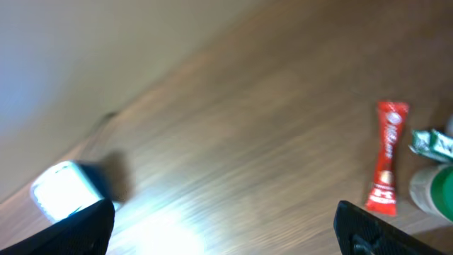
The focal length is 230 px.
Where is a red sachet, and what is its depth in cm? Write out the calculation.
Position in the image: (392, 110)
Edge pixels: (381, 213), (393, 102)
Apparent span = √((393 − 381)² + (213 − 102)²) = 112 px
Real span ≈ 16.3 cm
Distance from the camera = focal length × real span ÷ apparent span = 230 × 16.3 ÷ 112 = 33.5 cm
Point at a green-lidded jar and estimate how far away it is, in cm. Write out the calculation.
Position in the image: (432, 181)
Edge pixels: (431, 167), (431, 213)
Apparent span = 213 − 167 = 46 px
Real span ≈ 5.8 cm
Distance from the camera = focal length × real span ÷ apparent span = 230 × 5.8 ÷ 46 = 29.0 cm
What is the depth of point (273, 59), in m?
0.43
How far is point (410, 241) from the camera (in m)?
0.06
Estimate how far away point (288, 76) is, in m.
0.41
